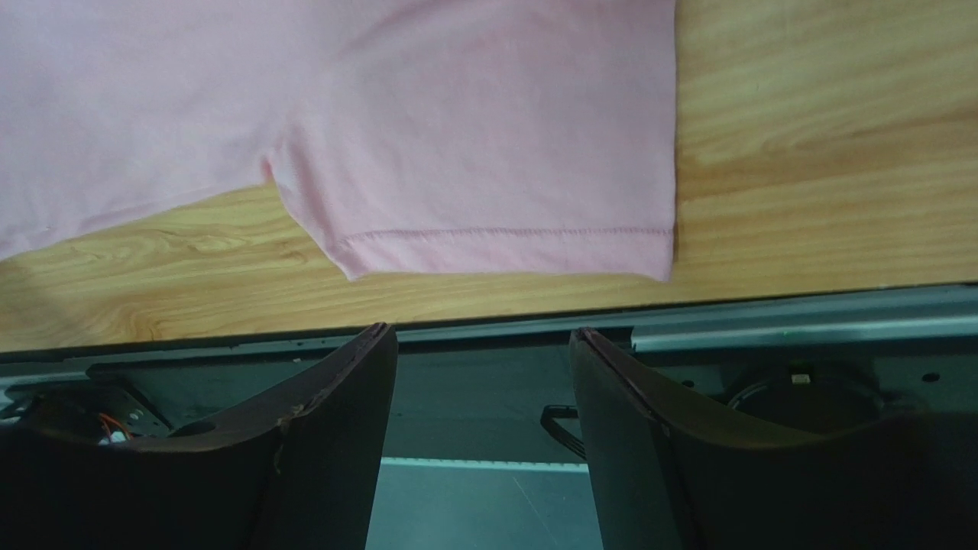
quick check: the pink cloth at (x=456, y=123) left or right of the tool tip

left

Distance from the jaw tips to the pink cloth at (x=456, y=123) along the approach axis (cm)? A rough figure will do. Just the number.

10

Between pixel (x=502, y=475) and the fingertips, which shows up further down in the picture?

pixel (x=502, y=475)

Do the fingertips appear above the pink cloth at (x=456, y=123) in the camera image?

no

